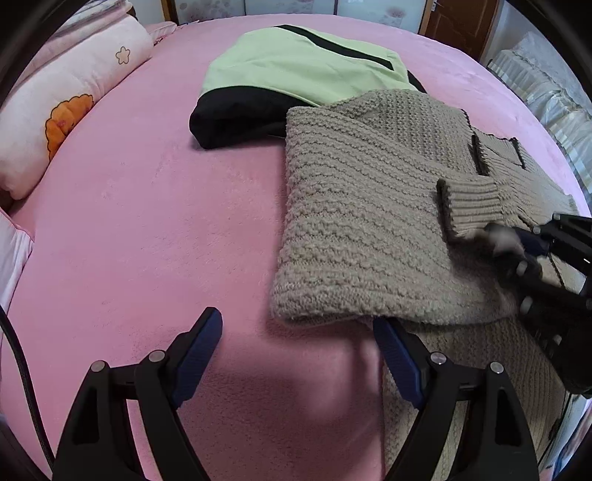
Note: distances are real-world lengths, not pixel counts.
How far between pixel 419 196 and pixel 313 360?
0.132m

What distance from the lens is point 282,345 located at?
4.96 inches

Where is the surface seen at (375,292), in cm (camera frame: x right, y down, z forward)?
(3.6, 1.8, 9.7)

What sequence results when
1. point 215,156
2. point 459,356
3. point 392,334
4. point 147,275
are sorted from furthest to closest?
point 215,156
point 147,275
point 459,356
point 392,334

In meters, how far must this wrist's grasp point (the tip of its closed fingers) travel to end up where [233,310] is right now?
0.038

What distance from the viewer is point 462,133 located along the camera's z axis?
0.599ft

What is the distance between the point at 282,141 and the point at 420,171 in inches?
5.08

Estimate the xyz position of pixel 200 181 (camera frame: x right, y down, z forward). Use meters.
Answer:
(-0.082, -0.061, 0.180)

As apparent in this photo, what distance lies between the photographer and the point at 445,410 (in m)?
0.043

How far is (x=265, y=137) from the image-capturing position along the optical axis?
20.3cm

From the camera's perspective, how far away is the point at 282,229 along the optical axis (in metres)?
0.162

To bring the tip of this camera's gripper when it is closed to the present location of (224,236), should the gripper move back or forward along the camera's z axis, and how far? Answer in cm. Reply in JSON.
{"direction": "forward", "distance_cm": 2.7}

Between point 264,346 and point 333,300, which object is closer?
point 333,300

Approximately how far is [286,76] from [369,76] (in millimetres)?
96

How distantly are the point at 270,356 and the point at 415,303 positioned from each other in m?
0.086

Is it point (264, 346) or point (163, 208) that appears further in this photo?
point (163, 208)

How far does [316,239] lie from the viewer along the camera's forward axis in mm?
108

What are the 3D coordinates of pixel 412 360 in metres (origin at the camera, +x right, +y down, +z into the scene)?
(0.044, 0.041, 0.070)

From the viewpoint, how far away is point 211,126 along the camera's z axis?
17.7 cm

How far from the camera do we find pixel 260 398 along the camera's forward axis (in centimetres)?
11.2

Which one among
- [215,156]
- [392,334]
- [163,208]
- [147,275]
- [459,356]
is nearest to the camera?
[392,334]

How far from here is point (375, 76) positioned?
7.67 inches

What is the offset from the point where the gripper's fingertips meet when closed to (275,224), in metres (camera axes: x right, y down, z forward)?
(-0.014, -0.054, 0.033)

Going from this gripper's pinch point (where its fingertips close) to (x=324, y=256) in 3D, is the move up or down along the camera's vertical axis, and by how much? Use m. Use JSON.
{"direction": "up", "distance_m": 0.032}

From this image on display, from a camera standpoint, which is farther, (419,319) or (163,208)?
(163,208)

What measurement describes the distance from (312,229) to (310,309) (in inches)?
1.53

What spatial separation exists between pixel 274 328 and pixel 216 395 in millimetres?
57
